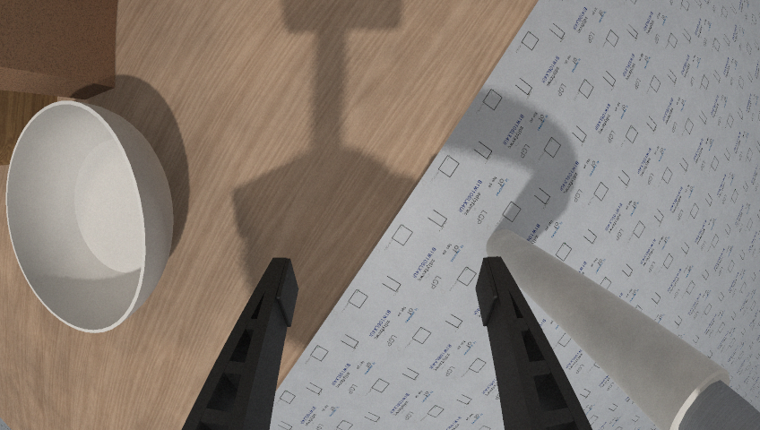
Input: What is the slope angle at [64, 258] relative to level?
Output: 64°
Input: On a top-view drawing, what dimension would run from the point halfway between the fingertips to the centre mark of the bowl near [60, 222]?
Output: 0.166 meters
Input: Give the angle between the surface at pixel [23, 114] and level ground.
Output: 90°
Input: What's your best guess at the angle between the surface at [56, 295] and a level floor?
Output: 86°
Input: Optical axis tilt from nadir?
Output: 10°
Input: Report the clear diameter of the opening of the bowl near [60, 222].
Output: 0.119 meters
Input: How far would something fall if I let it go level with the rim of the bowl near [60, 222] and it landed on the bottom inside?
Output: 0.049 meters
